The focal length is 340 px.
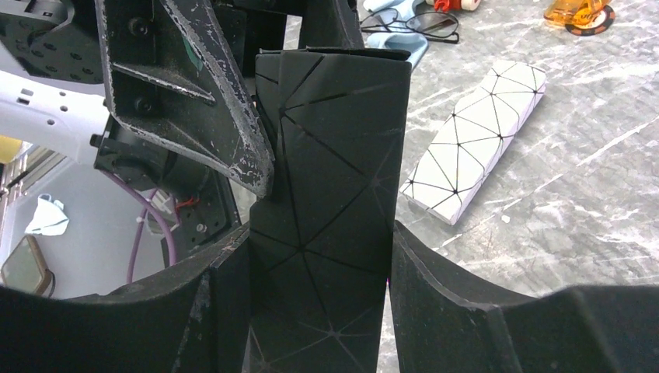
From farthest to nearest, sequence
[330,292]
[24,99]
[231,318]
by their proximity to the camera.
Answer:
1. [24,99]
2. [330,292]
3. [231,318]

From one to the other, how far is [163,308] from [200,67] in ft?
0.28

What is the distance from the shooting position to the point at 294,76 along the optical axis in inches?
4.28

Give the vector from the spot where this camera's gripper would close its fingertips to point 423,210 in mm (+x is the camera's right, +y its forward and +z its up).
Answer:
(92, 185, -7)

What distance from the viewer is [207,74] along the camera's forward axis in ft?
0.38

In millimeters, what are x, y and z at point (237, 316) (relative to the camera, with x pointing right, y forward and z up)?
(-32, 109, -43)

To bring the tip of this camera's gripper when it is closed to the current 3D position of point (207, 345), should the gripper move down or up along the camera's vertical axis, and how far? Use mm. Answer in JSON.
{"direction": "down", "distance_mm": 22}

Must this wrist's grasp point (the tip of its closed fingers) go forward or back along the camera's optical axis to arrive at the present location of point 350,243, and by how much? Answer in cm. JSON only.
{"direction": "back", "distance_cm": 2.9}

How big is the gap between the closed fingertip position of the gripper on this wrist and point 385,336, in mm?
202

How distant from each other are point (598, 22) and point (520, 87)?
11.9 centimetres

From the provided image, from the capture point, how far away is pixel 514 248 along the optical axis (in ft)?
0.94

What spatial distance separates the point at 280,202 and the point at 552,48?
0.36m

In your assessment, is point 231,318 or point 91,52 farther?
point 91,52

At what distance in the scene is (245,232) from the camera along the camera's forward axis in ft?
0.41

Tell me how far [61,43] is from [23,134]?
0.18 m

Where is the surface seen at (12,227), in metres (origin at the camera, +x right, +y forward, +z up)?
(-0.658, 0.680, -0.086)

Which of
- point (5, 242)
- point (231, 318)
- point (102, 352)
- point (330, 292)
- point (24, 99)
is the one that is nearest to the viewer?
point (102, 352)

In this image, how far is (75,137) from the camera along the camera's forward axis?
338mm

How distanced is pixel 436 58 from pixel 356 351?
0.36 m

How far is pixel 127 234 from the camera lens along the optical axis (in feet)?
1.68

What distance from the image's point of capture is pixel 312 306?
12.6 centimetres

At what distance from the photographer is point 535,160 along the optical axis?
1.007ft

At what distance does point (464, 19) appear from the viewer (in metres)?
0.40

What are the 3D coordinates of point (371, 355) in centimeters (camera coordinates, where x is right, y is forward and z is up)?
(1.4, 13.3, -6.8)

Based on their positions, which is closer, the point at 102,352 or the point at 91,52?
the point at 102,352

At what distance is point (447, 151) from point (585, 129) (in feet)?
0.41

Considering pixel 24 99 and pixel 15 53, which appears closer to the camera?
pixel 15 53
